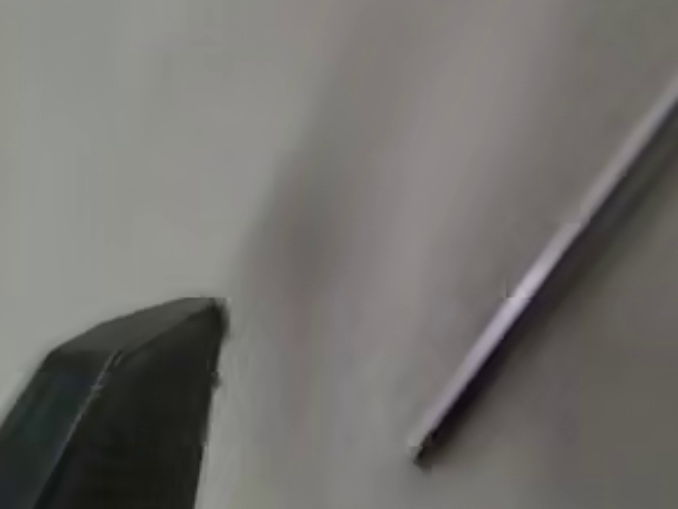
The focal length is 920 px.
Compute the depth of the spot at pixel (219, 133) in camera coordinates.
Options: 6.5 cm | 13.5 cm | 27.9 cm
13.5 cm
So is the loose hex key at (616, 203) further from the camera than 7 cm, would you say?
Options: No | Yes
Yes
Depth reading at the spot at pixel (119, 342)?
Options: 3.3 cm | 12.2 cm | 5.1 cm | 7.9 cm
7.9 cm
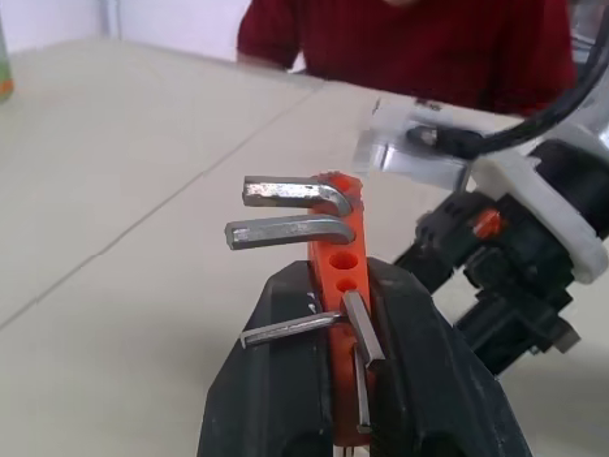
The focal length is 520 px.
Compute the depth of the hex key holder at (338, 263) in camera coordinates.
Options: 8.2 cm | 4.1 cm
8.2 cm
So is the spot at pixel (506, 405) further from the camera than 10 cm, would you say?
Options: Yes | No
No
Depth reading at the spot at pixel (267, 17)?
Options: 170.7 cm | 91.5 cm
91.5 cm
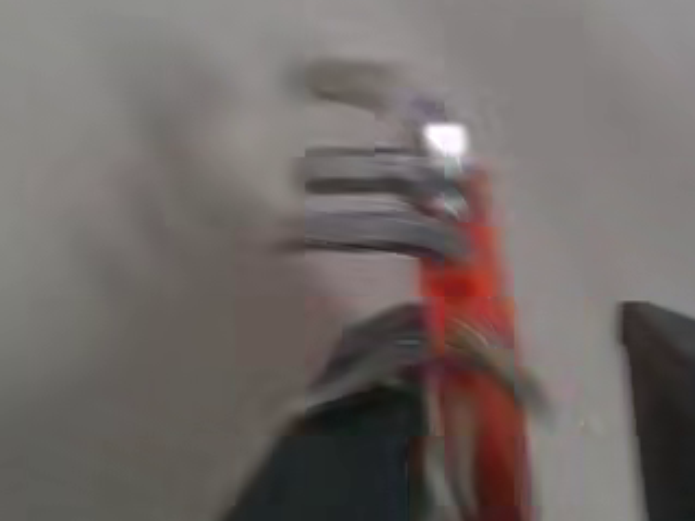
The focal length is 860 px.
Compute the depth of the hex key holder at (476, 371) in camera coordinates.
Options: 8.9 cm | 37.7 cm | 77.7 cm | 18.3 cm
8.9 cm
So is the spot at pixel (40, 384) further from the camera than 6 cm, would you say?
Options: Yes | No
Yes
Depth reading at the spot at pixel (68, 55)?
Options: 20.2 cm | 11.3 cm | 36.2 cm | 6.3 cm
11.3 cm
